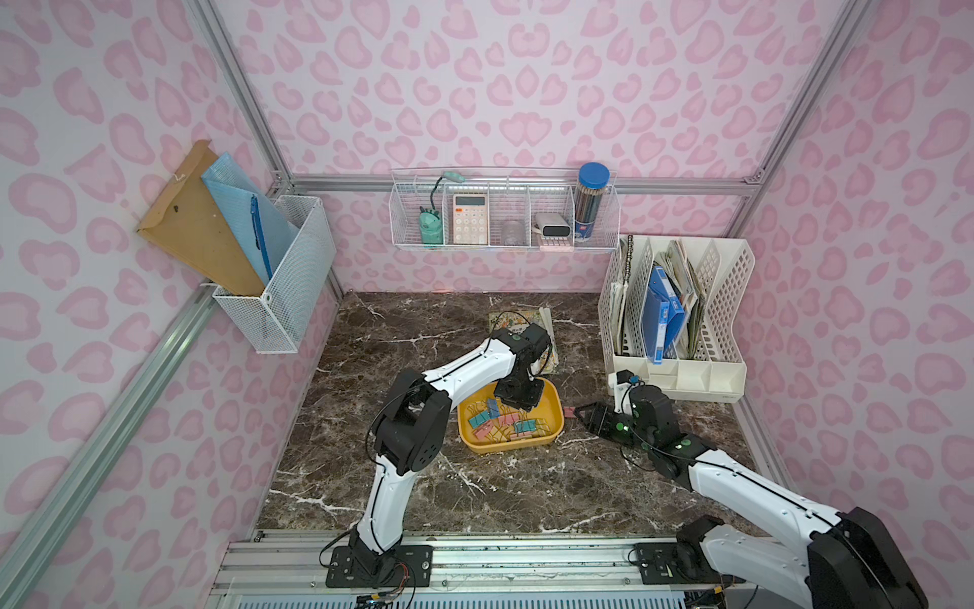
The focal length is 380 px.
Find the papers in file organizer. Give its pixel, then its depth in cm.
(673, 263), 96.8 cm
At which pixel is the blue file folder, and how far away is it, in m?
(662, 317), 0.883 m
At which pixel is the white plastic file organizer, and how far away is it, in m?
(669, 318), 0.885 m
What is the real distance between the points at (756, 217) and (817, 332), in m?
0.352
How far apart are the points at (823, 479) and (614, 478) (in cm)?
43.9
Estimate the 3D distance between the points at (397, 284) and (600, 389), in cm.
71.6
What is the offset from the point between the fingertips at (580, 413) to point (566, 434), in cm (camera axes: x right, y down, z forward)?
-1.7, 6.9, 7.6
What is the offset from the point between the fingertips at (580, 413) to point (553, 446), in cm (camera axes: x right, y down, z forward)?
-5.4, 9.2, 5.6
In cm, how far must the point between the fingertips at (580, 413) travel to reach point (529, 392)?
12.9
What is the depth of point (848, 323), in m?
0.762
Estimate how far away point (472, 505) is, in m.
0.824
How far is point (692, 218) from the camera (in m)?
1.071
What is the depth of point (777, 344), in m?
0.954
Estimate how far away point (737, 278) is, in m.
0.997
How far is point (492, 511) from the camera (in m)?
0.818
